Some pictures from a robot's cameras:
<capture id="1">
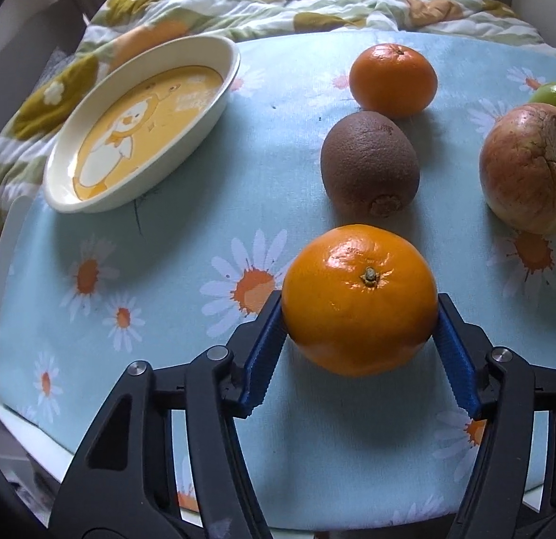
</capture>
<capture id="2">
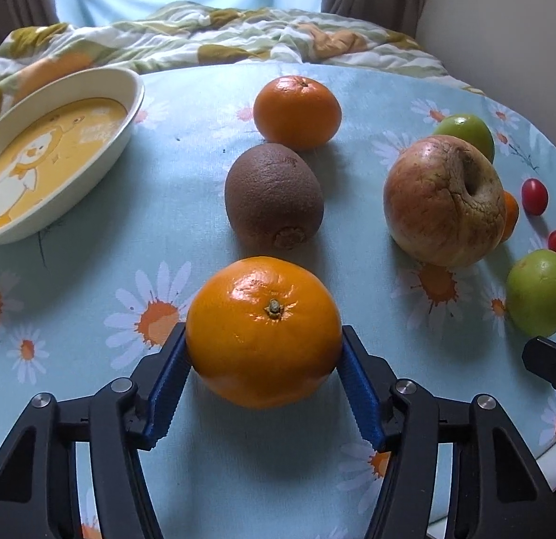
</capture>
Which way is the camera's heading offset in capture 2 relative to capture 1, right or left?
right
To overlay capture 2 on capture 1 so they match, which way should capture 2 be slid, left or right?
right
